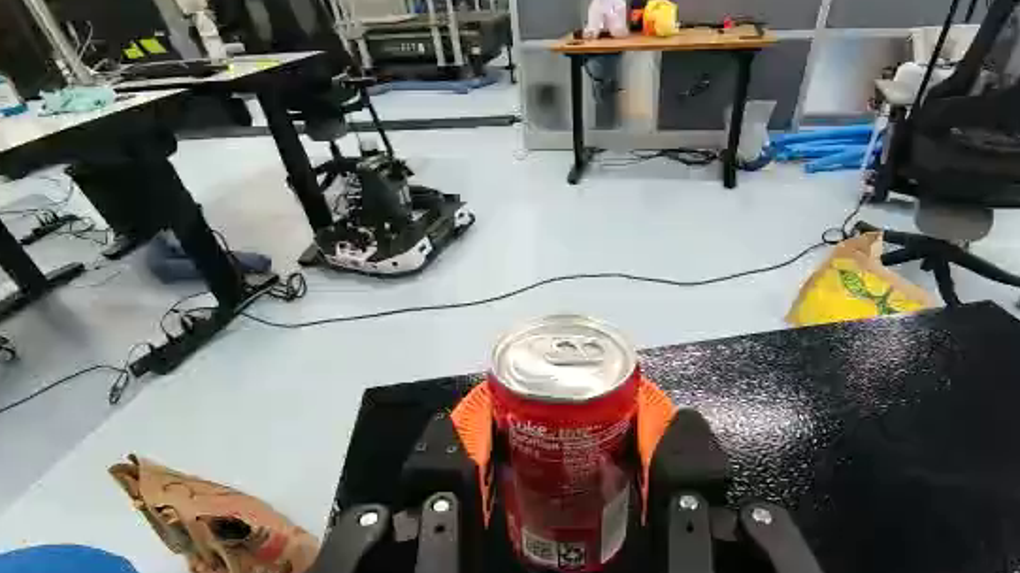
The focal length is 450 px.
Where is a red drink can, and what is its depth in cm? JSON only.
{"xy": [568, 460], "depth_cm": 16.5}
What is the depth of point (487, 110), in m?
3.95
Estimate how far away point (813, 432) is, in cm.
26.2
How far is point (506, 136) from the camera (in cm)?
344.3
